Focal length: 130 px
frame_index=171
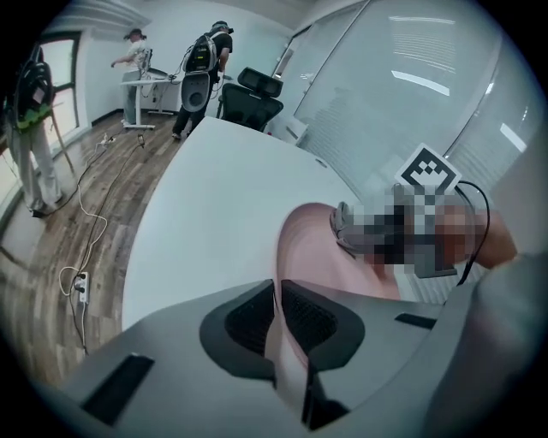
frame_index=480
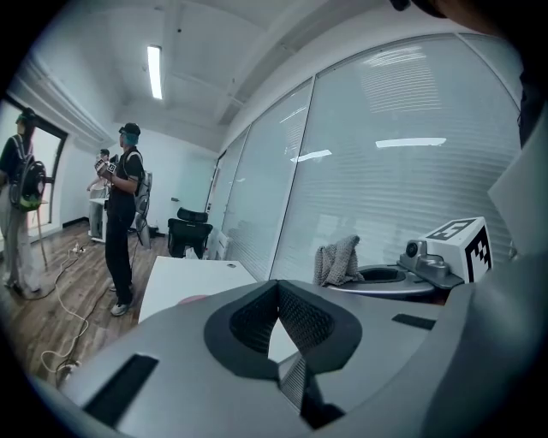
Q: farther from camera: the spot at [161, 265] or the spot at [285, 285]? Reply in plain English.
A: It's the spot at [161, 265].
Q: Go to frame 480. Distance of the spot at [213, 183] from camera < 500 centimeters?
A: Yes.
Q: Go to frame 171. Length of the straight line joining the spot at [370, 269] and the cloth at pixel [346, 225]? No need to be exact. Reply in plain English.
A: Roughly 8 centimeters.
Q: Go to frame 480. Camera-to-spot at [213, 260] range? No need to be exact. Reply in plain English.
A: About 89 centimeters from the camera.
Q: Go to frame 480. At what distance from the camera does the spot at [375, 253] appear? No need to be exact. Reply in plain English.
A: I'd estimate 36 centimeters.
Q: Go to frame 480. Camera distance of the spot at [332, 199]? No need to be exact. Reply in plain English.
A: 53 centimeters.
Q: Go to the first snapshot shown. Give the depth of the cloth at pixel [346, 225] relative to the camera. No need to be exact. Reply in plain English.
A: Roughly 19 centimeters from the viewpoint.
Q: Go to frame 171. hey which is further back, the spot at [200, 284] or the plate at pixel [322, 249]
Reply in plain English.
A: The plate at pixel [322, 249] sits farther back.
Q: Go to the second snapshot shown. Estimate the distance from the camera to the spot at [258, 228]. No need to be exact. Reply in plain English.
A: Around 92 centimeters.
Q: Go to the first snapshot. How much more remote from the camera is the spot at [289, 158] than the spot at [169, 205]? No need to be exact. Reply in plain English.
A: Close to 27 centimeters.
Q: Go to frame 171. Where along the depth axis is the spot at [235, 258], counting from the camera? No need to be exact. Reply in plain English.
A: 13 centimeters.
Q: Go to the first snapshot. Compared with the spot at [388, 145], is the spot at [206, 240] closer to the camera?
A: Yes.
